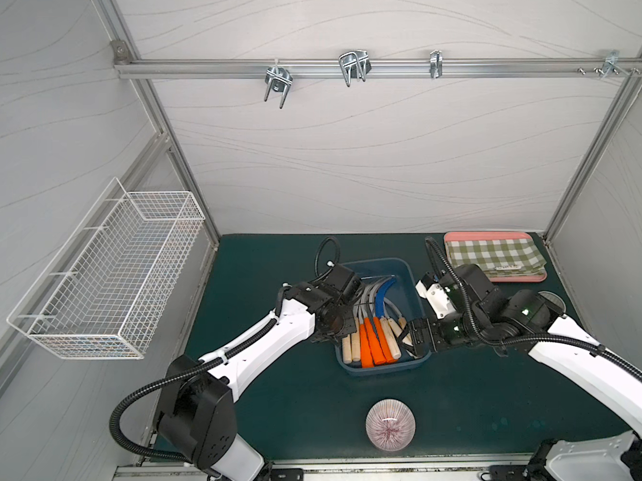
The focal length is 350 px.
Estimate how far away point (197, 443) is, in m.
0.43
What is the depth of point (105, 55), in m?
0.76
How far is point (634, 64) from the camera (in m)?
0.81
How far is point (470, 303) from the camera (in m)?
0.55
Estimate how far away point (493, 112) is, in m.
0.94
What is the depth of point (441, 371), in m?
0.93
